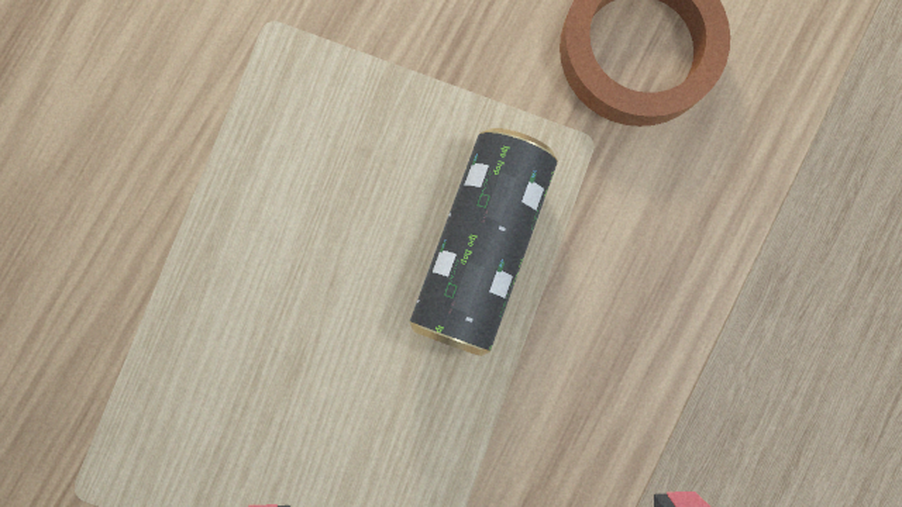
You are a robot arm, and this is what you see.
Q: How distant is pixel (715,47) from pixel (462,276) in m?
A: Approximately 0.225m
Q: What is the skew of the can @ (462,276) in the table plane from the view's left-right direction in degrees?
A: Approximately 70 degrees
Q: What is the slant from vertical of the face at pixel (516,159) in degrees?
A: Approximately 88 degrees
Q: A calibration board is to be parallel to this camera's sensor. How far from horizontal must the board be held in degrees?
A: Approximately 6 degrees
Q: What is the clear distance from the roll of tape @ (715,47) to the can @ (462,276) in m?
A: Approximately 0.048m
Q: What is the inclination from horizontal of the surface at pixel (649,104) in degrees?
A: Approximately 0 degrees
